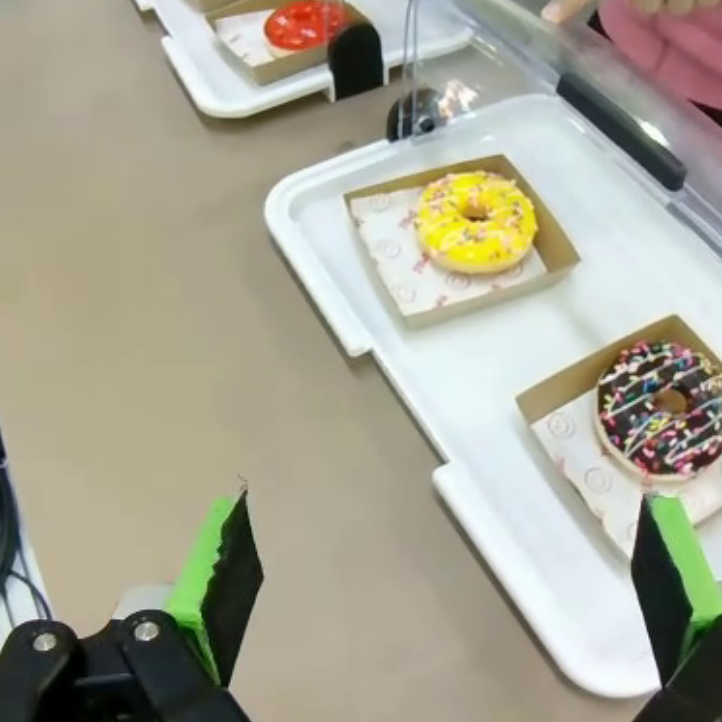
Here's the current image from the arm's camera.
Q: Give me the width of the yellow donut seen at (475,217), please.
A) 0.058 meters
B) 0.091 meters
C) 0.143 meters
A: B
Q: In this picture, how far from the camera is the yellow donut seen at (475,217)?
A) 0.544 meters
B) 0.305 meters
A: A
